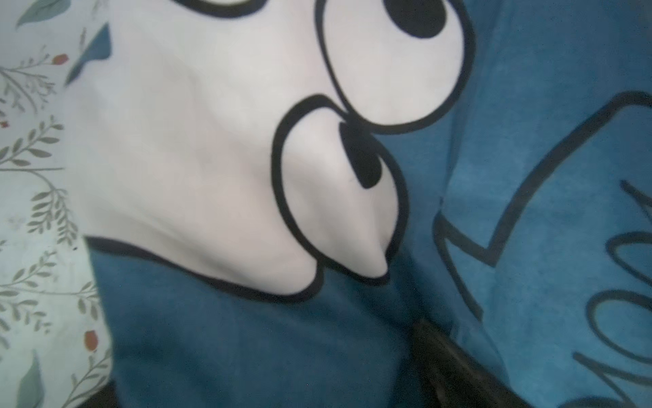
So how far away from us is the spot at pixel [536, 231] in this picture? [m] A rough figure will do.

Close to 0.09 m.

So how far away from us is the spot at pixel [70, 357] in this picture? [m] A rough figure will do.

Close to 0.11 m.

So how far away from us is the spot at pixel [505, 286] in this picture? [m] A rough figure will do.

Close to 0.10 m.

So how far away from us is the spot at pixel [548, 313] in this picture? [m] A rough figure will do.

Close to 0.10 m.

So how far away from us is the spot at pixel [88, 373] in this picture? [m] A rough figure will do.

Close to 0.11 m.

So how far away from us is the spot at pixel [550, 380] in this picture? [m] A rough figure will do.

Close to 0.10 m.

